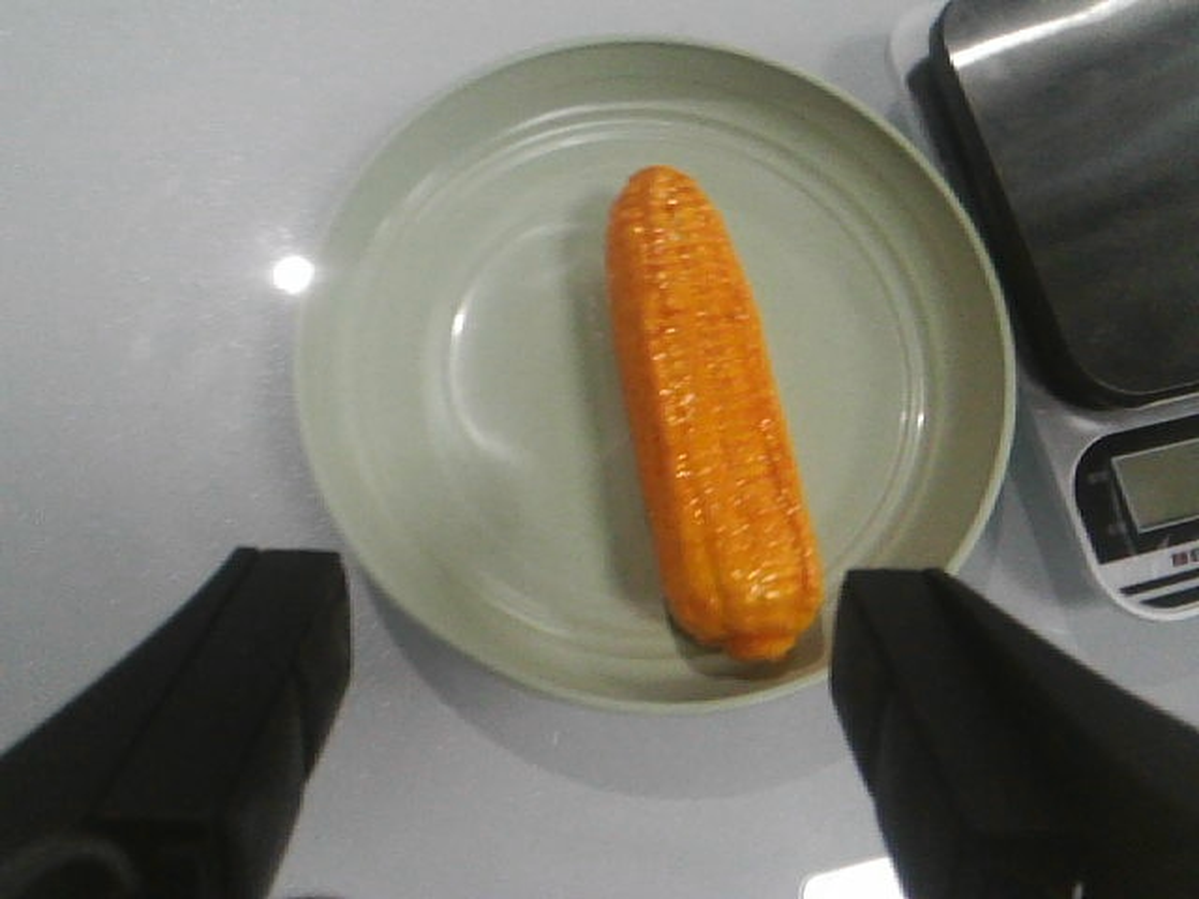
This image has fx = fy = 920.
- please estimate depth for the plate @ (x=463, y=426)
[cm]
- The plate @ (x=463, y=426) sits about 26.5 cm away.
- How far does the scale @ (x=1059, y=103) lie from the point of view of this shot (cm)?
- The camera is 28.4 cm from the scale @ (x=1059, y=103).
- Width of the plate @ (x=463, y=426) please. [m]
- Just about 0.196 m.
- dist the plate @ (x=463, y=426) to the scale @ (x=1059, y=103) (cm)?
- About 20.6 cm.
